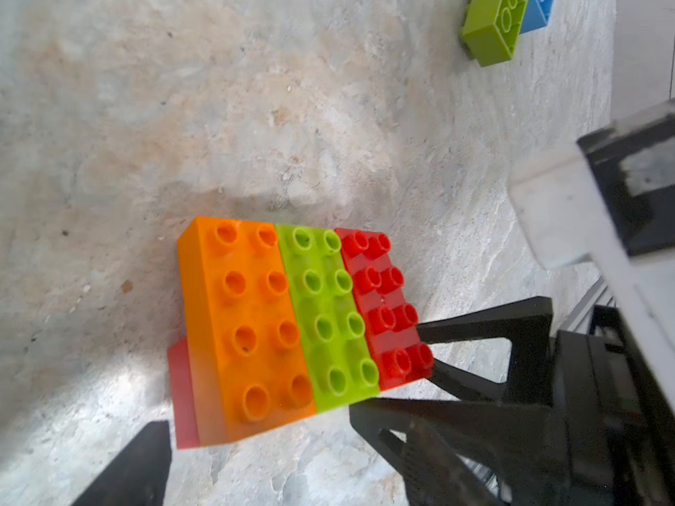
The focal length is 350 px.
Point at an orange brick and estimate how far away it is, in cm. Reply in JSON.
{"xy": [246, 357], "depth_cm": 10.1}
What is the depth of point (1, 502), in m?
0.098
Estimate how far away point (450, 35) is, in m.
0.216
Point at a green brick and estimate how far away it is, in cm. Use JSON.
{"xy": [341, 366], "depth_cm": 12.1}
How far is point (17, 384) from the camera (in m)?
0.098
